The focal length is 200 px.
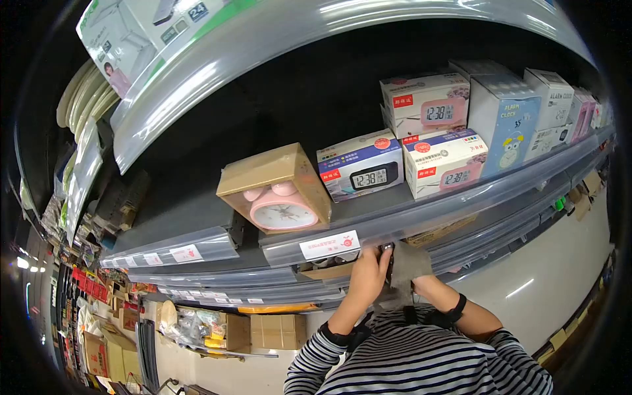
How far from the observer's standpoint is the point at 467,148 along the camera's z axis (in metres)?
0.211

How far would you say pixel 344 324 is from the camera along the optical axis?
327 millimetres

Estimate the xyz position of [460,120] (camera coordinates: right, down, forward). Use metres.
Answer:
(0.222, -0.117, 0.232)

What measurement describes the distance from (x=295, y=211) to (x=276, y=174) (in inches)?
3.95

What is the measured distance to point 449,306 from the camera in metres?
0.290

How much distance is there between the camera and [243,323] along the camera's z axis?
4.298 ft

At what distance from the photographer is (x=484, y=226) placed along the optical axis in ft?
1.488

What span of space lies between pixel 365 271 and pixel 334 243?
0.096 m

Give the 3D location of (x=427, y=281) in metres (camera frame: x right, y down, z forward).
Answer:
(0.213, 0.159, 0.315)

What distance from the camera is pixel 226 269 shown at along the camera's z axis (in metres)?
0.535

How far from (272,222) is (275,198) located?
0.066 meters

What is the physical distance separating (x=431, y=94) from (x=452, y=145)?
7.5 cm

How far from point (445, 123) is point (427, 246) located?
1.239 feet

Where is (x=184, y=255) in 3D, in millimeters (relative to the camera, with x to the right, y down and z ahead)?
(-266, 119, 337)

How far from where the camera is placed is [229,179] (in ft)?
0.839

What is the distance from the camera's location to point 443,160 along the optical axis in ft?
0.726

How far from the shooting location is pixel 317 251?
1.090 ft
